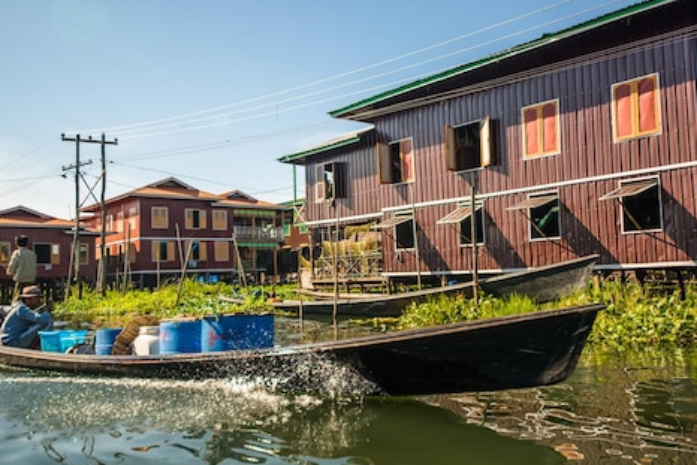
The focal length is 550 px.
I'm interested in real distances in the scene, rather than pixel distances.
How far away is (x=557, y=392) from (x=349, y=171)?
15.2 metres

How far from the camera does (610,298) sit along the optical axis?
39.5ft

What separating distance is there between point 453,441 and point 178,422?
3099 mm

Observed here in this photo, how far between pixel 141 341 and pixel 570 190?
36.1ft

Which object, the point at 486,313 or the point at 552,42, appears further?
the point at 552,42

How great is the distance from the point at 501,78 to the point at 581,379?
34.7 feet

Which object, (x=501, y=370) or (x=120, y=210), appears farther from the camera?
(x=120, y=210)

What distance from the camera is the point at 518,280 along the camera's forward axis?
12898 millimetres

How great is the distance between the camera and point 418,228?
707 inches

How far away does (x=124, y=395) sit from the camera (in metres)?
7.64

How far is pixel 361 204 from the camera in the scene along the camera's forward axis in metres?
20.5

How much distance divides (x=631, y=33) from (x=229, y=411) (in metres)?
12.7

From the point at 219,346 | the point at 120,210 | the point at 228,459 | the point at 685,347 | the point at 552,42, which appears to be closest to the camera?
the point at 228,459

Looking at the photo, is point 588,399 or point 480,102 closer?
point 588,399

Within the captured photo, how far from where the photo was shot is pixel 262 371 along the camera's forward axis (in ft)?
22.9

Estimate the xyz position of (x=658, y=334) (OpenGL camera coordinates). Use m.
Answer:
(5.89, -1.93, -10.19)

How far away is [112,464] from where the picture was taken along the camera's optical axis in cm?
496

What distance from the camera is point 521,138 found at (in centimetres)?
1544

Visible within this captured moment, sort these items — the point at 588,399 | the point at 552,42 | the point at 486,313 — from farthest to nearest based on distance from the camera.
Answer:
the point at 552,42
the point at 486,313
the point at 588,399

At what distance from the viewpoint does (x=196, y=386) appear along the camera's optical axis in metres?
7.53

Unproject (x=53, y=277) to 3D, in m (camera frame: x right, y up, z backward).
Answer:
(-17.89, -2.73, -34.13)

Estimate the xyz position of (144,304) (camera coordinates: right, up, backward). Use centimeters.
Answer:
(-859, -303, -2356)

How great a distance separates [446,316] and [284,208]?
30415 millimetres
